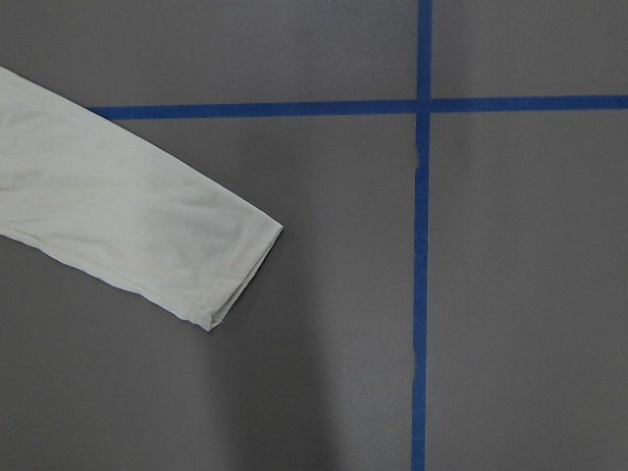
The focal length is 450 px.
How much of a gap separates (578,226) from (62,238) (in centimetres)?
39.4

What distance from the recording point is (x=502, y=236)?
13.14 inches

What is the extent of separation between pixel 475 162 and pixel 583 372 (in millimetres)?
176

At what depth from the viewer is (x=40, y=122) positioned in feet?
1.16

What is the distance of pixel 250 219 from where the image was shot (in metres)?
0.34

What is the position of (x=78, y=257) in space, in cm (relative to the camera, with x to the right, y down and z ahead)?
(-18.7, 1.9, 35.7)

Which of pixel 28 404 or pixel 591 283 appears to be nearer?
pixel 591 283

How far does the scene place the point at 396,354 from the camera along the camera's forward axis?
34.7cm

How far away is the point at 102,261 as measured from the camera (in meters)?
0.35

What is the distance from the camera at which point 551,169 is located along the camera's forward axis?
32.7 cm

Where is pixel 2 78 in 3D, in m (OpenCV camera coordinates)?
(-0.245, -0.122, 0.354)

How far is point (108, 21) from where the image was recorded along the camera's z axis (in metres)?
0.35

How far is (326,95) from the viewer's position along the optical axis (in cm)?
33.6

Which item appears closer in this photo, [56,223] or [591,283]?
[591,283]

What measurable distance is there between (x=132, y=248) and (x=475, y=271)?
10.27 inches

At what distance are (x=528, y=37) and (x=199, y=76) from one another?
24.0 centimetres

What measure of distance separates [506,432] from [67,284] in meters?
0.36

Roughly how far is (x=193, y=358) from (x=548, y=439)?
0.28m

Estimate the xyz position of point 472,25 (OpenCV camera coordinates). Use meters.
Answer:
(0.112, -0.149, 0.323)

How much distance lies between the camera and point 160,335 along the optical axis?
36.7 centimetres

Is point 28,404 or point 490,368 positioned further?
point 28,404
